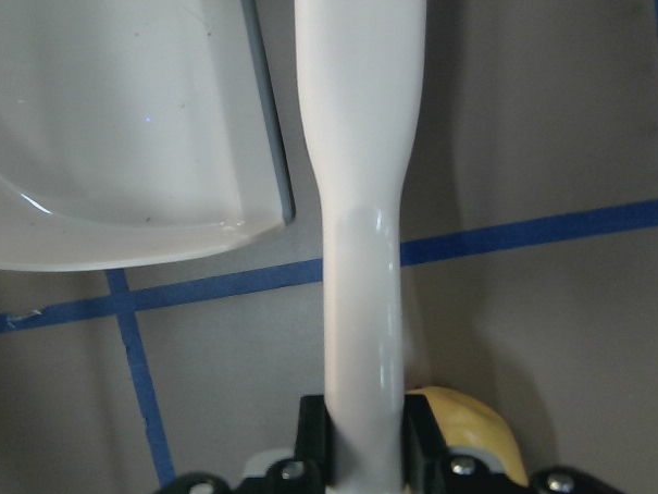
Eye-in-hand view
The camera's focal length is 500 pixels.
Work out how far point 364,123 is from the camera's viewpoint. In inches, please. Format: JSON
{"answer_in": 5.9}
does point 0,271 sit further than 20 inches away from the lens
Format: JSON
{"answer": false}
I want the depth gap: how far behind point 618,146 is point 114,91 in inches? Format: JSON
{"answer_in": 1.2}
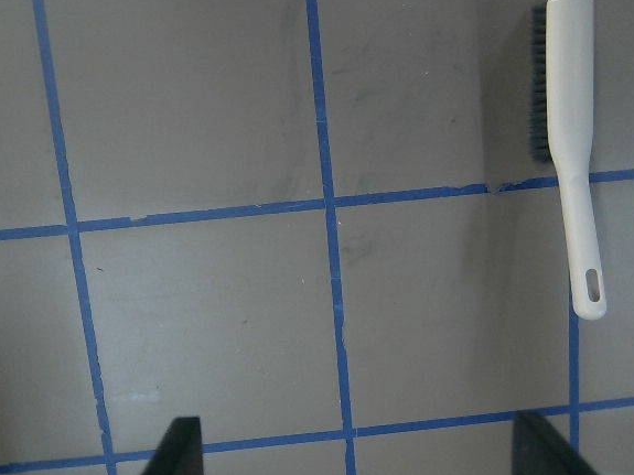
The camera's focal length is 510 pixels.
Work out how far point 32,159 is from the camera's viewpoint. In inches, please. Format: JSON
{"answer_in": 18.6}
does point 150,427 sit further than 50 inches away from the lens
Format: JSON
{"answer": false}
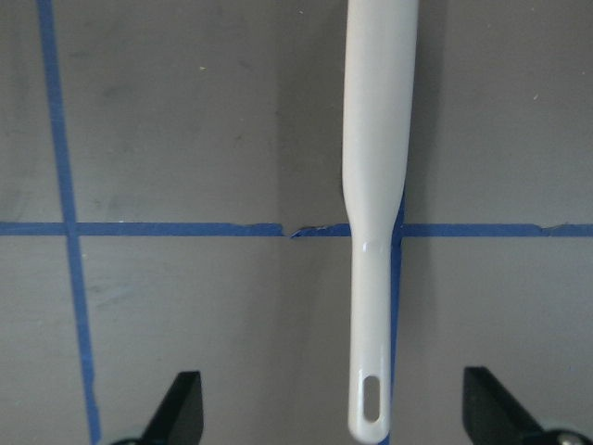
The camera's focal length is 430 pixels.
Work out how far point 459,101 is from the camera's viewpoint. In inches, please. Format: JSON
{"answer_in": 13.2}
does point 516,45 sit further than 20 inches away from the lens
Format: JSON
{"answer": false}
